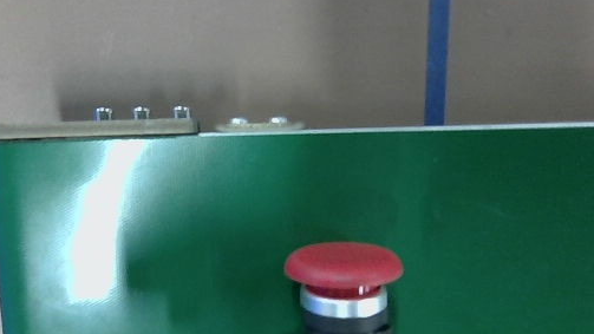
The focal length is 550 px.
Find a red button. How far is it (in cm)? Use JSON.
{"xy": [348, 270], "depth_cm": 18.9}
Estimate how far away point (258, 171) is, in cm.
20.3
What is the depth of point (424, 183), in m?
0.206
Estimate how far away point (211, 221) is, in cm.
20.6
